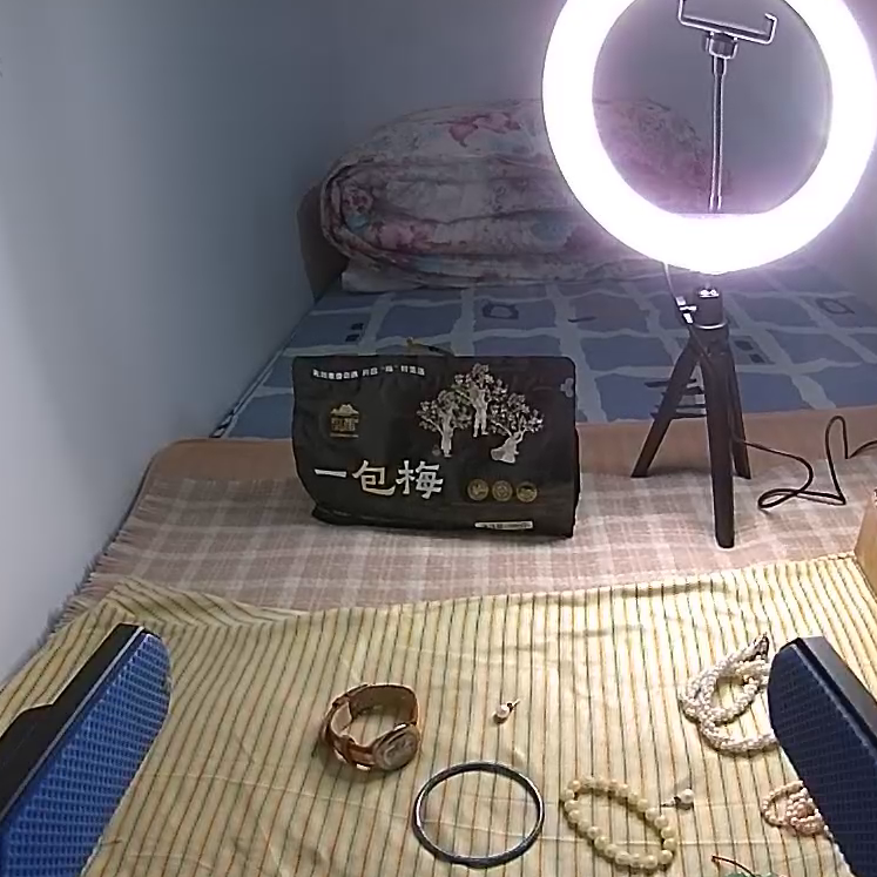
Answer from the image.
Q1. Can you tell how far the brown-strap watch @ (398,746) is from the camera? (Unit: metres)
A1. 0.389 m

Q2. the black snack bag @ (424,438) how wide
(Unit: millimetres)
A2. 143 mm

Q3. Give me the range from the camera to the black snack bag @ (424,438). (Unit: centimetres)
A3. 58.3 cm

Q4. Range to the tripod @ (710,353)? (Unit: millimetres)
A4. 553 mm

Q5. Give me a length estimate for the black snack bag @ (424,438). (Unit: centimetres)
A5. 23.7 cm

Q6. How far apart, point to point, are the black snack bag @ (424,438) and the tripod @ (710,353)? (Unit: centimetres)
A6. 24.0 cm

